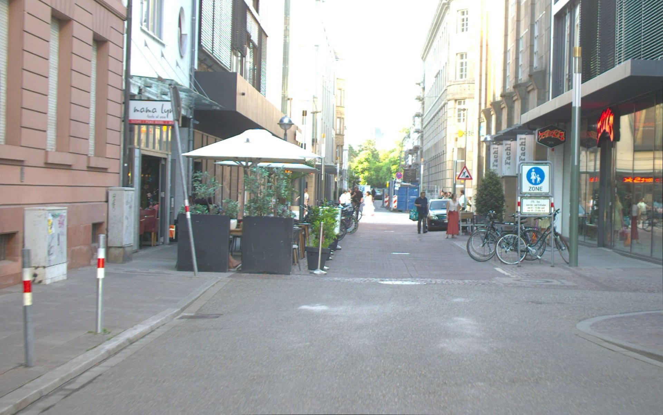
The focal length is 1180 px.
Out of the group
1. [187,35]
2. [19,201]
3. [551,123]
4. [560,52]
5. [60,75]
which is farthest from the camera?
[560,52]

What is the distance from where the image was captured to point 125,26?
2240 centimetres

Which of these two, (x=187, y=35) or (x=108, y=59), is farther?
(x=187, y=35)

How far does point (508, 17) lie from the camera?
203 ft

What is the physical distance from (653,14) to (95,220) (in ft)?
46.7

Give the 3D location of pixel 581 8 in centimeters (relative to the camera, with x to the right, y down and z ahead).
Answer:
(796, -611, 3733)

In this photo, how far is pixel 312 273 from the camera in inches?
854

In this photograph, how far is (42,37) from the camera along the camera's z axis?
55.8ft

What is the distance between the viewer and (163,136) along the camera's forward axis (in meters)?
27.2

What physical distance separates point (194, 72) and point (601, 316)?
17.7 meters

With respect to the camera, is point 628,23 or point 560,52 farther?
point 560,52

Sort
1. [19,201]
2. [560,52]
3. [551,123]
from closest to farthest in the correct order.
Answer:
[19,201]
[551,123]
[560,52]

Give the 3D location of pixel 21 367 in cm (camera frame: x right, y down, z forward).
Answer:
(-255, 135, 982)

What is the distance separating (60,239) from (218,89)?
50.9ft

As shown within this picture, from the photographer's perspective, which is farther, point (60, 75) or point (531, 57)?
point (531, 57)

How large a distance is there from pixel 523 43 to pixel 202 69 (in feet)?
89.6

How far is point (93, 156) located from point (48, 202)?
268 cm

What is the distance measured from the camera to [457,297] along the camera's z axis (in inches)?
683

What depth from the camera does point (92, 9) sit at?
781 inches

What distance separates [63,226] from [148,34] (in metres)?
8.65

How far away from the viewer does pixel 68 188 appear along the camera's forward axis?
18.7 m

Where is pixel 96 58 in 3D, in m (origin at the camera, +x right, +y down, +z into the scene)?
(-4.00, -2.46, 20.29)

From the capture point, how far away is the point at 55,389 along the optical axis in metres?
8.95
